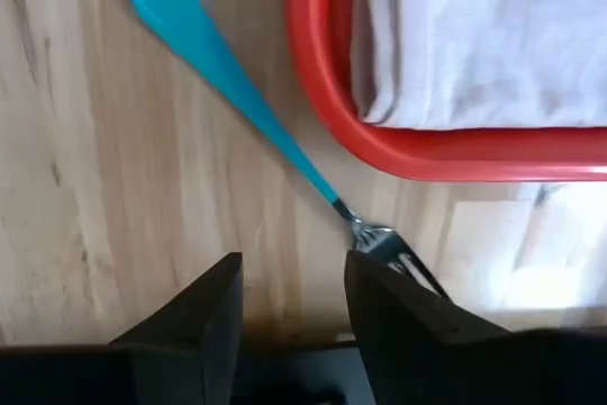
Getting the TCP in line with the blue handle takes 4 cm left and 7 cm up.
To land the fingertips on the pale napkin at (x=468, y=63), translate the gripper 7 cm right, 6 cm up and 6 cm forward.
Along where the gripper points, the separation between its tips and the blue handle is 5 cm.
